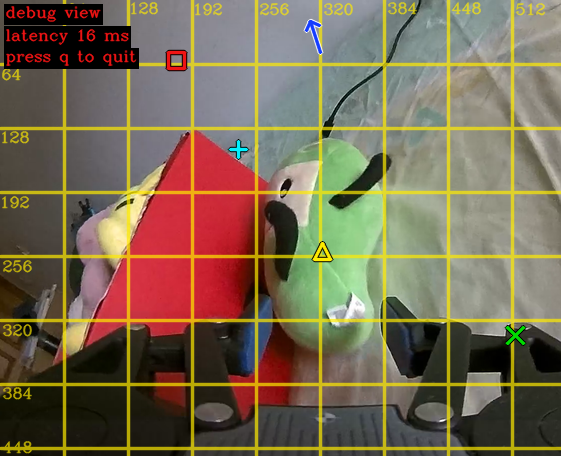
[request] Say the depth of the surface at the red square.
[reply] 0.658m
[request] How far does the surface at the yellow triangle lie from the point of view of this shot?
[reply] 0.179m
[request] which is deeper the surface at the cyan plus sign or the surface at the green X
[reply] the surface at the cyan plus sign
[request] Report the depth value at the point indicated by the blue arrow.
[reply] 0.551m
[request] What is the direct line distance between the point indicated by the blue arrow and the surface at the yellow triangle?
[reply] 0.509m
